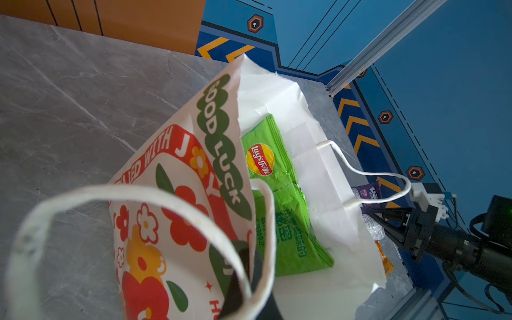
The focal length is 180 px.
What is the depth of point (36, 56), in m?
0.315
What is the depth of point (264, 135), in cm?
22.2
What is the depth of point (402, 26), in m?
0.564
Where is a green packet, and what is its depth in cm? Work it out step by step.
Location: (267, 158)
Endpoints: (254, 128), (278, 188)
Size in pixels = sqrt((278 - 254)^2 + (188 - 128)^2) = 65 px
Physical size: about 7.7 cm
Distance = focal length * physical size / size in pixels = 180 * 7.7 / 65 = 21.3 cm
